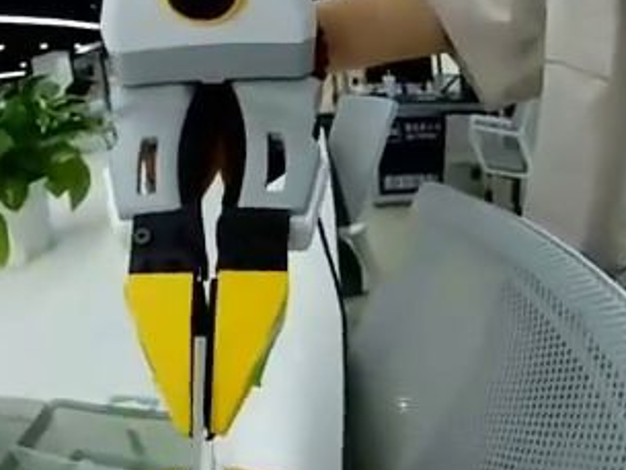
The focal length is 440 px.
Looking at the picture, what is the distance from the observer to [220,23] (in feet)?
0.434

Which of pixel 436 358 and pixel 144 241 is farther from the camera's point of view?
pixel 436 358

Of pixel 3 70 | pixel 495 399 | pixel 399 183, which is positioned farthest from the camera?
pixel 3 70

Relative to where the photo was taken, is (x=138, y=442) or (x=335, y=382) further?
(x=335, y=382)

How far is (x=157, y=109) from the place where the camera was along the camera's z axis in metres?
0.150

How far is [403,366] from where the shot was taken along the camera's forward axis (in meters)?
0.280

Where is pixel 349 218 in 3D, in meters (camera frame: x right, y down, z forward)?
(0.112, -0.050, 1.304)

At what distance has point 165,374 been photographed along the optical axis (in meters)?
0.108

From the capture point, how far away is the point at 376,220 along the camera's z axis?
281.6cm

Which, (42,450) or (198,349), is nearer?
(198,349)

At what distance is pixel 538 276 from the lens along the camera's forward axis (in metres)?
0.198

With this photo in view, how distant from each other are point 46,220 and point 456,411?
69.1 centimetres

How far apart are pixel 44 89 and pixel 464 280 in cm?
68.2

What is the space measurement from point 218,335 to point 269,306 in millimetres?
16

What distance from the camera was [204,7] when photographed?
125 millimetres

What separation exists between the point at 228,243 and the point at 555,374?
156 millimetres

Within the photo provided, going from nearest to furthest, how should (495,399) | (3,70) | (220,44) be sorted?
(220,44) < (495,399) < (3,70)

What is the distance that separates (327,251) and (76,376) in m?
0.307

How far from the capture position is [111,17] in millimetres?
123

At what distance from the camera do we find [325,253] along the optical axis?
52.2cm

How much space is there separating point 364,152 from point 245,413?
1179mm

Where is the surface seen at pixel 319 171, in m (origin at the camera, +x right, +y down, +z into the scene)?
(0.003, -0.022, 0.148)

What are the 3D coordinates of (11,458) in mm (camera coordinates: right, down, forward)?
(-172, 133, 183)
